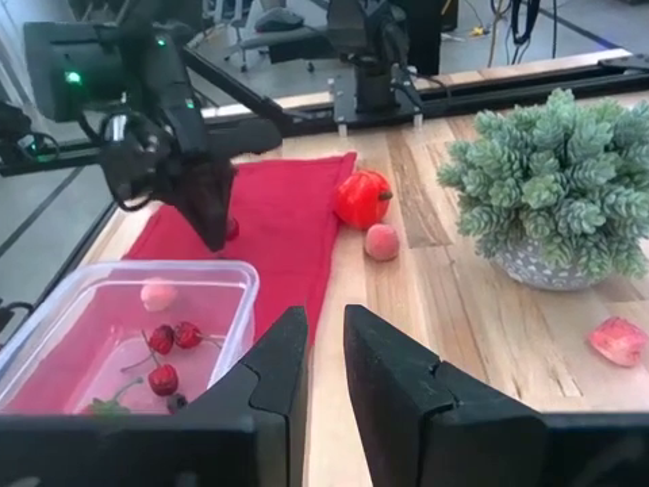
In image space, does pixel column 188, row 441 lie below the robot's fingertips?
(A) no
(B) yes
(B) yes
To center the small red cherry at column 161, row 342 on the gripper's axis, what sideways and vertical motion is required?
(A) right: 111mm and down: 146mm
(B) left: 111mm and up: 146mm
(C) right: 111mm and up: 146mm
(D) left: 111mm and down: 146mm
(D) left: 111mm and down: 146mm
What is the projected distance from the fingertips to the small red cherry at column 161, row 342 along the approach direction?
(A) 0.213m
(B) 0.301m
(A) 0.213m
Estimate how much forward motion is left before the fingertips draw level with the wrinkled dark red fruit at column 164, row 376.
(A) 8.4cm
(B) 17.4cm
(B) 17.4cm
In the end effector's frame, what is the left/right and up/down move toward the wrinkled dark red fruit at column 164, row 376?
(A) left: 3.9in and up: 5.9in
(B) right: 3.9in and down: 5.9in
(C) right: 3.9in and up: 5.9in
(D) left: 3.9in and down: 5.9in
(D) left: 3.9in and down: 5.9in
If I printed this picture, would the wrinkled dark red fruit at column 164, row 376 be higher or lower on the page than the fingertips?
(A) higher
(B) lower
(B) lower
